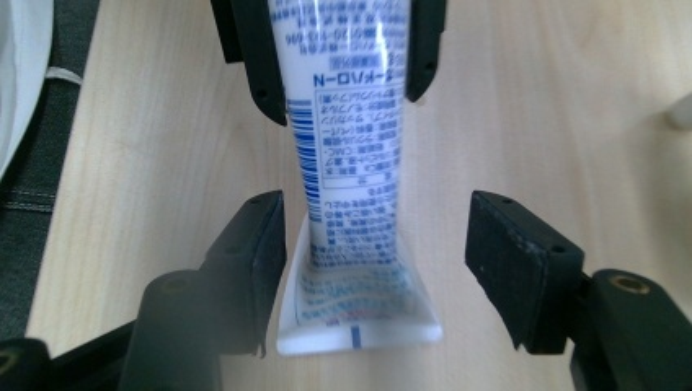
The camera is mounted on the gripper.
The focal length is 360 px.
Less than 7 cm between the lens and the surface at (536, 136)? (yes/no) no
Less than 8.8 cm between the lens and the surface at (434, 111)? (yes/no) no
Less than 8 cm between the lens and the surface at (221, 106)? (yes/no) no
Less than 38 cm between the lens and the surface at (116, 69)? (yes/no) yes
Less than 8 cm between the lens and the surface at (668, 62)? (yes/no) no
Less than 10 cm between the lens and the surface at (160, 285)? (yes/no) yes
